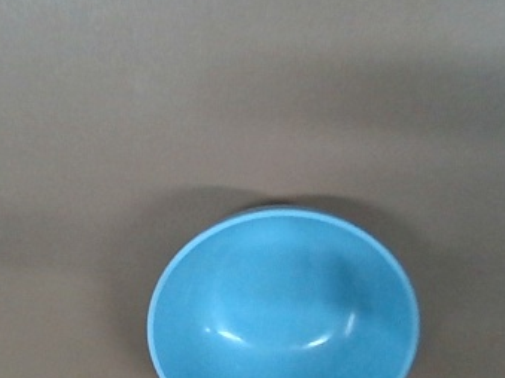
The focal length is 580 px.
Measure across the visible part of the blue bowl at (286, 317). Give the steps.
True size ≈ 13.5 cm
Edges: (148, 325), (417, 325)
Size in pixels = 417 − 148 = 269 px
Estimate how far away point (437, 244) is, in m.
0.326
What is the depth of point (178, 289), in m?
0.312
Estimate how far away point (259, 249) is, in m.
0.328
